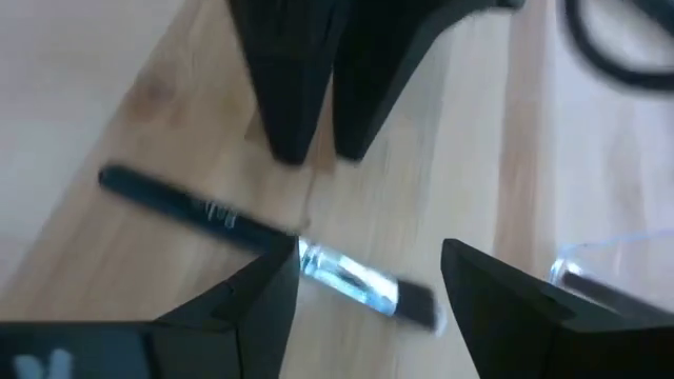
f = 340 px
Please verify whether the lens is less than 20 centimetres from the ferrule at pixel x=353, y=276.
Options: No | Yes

Yes

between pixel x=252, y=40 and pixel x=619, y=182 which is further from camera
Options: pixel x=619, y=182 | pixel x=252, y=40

pixel x=619, y=182

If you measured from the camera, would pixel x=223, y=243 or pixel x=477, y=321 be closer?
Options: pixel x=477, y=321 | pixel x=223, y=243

pixel x=477, y=321

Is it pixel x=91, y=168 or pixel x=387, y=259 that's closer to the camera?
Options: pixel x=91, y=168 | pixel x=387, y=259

pixel x=91, y=168

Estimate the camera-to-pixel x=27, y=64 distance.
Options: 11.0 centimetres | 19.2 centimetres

11.0 centimetres

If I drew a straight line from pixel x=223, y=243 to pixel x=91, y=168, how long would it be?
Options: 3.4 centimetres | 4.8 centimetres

4.8 centimetres

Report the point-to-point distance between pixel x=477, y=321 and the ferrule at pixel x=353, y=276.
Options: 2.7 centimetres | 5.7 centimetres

5.7 centimetres

